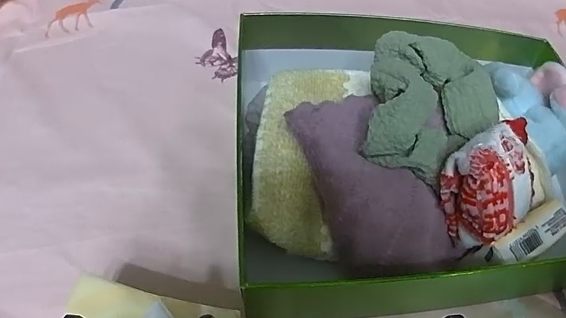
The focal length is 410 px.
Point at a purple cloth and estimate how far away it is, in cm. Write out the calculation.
Pixel: (383, 217)
Endpoints: (322, 211), (407, 170)
Size in pixels = √((407 - 322)² + (211 - 170)²) = 94 px
Physical size ≈ 5.1 cm
Distance from the camera = focal length · physical size / size in pixels = 410 · 5.1 / 94 = 22.2 cm
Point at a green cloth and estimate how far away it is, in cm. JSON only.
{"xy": [435, 96], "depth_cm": 19.9}
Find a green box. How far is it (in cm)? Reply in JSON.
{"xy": [308, 299], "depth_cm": 19.2}
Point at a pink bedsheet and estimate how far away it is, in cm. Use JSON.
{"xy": [39, 136], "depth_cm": 29.8}
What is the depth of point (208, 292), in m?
0.243
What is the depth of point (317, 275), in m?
0.240
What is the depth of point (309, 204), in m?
0.219
